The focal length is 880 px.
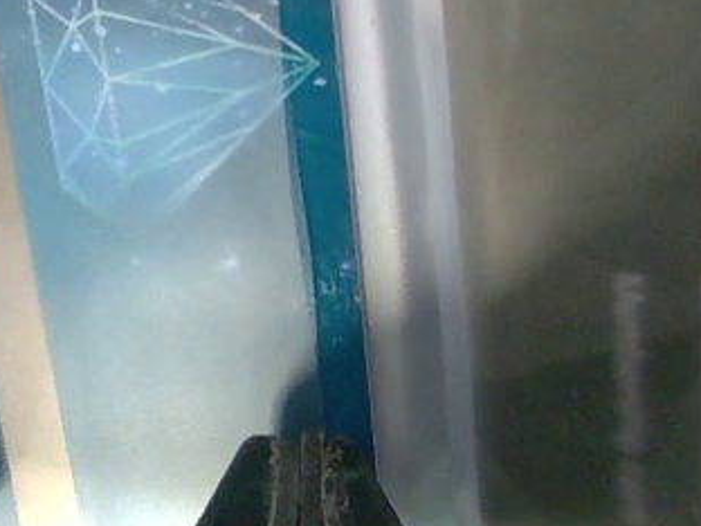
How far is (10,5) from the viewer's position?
86 millimetres

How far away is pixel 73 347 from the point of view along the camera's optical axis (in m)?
0.099

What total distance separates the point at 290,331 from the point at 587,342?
0.030 metres

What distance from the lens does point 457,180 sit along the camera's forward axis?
7.4 centimetres

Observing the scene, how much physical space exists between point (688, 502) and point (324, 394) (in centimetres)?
3.4

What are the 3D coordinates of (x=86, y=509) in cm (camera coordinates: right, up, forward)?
(-3.2, -2.9, 10.7)

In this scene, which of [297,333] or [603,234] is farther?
[297,333]

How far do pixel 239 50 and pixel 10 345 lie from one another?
4.7 cm

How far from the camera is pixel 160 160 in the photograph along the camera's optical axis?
8.8 centimetres

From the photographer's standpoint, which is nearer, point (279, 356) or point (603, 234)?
point (603, 234)

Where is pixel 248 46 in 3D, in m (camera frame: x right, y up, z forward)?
(-0.010, 0.021, 0.081)

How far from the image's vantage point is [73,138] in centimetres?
9.0

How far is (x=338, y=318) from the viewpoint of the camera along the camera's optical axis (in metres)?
0.087

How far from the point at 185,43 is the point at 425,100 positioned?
0.025 m

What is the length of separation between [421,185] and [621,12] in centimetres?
2.2

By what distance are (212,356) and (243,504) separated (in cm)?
2.1

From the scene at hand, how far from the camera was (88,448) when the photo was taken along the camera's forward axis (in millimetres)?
103

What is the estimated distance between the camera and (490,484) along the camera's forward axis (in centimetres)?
8.2

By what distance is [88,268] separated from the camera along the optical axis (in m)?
0.095

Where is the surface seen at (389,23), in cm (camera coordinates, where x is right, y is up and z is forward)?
(0.3, 2.0, 7.3)
